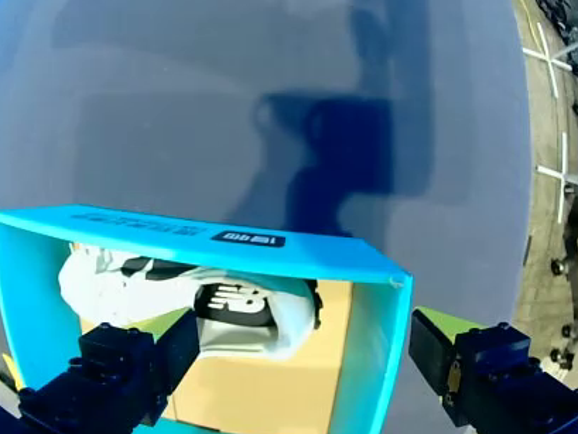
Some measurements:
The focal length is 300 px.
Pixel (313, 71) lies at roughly 29.9cm from the camera.
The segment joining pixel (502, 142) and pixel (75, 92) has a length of 57.2cm.
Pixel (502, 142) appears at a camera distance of 29.7cm.
